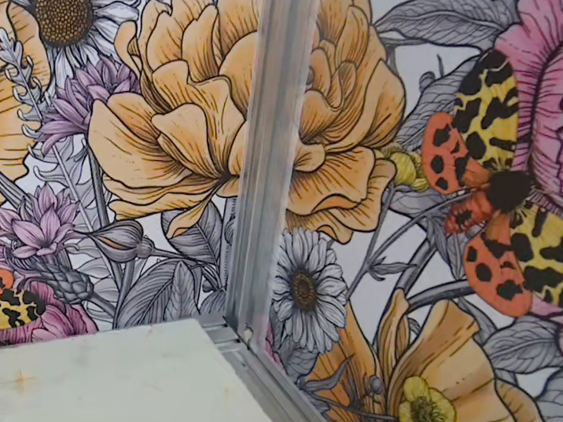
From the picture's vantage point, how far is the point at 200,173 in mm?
564

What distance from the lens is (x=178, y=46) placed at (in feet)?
1.644

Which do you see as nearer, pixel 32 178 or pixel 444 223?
pixel 444 223

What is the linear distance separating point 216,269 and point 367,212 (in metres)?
0.204

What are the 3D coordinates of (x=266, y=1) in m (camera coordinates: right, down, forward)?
(-0.019, -0.186, 0.528)

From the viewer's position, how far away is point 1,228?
459 mm

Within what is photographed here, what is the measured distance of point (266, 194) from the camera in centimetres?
57.7

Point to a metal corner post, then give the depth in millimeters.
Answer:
(269, 64), 536 millimeters

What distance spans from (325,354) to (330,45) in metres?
0.275

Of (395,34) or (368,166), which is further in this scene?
(368,166)

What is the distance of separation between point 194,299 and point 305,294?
0.133 meters

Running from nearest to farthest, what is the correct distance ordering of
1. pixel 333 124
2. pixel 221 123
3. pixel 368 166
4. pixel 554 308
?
pixel 554 308
pixel 368 166
pixel 333 124
pixel 221 123

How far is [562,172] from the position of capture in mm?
360

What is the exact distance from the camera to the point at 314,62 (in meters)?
0.529

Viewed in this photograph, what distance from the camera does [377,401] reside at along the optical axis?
0.497 m

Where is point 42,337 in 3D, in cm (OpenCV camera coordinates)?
(-25.8, 13.0, 52.5)

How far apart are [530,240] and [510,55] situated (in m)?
0.107

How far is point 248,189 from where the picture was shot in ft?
1.908
